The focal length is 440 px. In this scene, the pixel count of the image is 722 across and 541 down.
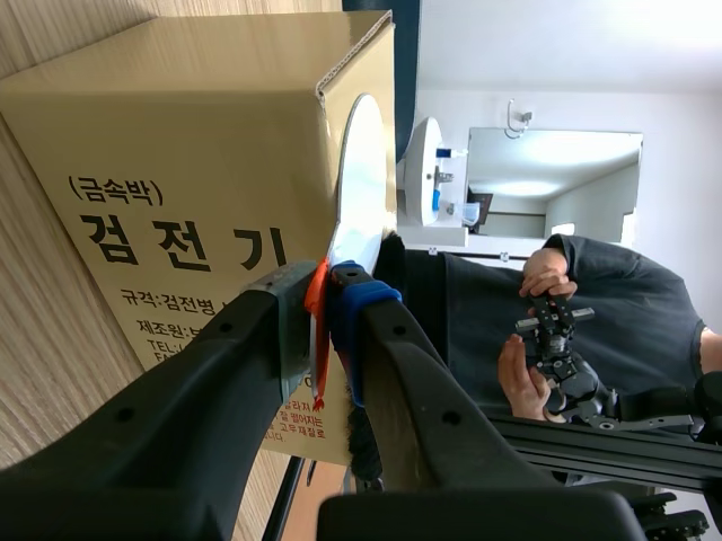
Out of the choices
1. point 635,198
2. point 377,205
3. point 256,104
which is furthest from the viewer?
point 635,198

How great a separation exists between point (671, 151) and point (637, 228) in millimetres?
442

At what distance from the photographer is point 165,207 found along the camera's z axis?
13.5 centimetres

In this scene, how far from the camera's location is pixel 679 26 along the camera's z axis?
178.7 cm

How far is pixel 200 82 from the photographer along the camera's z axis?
4.58 inches

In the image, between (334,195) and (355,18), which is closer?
(334,195)

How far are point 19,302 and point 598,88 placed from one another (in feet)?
9.225

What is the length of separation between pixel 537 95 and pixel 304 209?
275.1cm

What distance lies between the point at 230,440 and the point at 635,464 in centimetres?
88.5

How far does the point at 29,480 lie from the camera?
0.166 ft

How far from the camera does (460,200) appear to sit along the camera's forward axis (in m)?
2.622

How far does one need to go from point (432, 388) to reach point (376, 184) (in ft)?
0.315

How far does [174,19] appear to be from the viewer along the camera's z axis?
0.189m

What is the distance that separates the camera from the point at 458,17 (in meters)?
1.909

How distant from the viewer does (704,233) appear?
231.3 cm

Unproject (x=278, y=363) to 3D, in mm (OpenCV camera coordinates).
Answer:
(-21, 22, 101)

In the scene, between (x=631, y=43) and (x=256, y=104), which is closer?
(x=256, y=104)

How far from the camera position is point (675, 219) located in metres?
2.350

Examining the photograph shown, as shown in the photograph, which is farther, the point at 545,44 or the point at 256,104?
the point at 545,44

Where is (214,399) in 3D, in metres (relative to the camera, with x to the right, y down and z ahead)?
(-0.026, 0.022, 0.074)

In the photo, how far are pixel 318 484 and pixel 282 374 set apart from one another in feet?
1.637

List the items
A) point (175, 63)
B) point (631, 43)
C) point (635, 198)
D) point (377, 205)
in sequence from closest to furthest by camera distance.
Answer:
1. point (175, 63)
2. point (377, 205)
3. point (631, 43)
4. point (635, 198)

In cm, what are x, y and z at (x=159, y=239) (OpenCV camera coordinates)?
(-6.9, -0.9, 14.5)
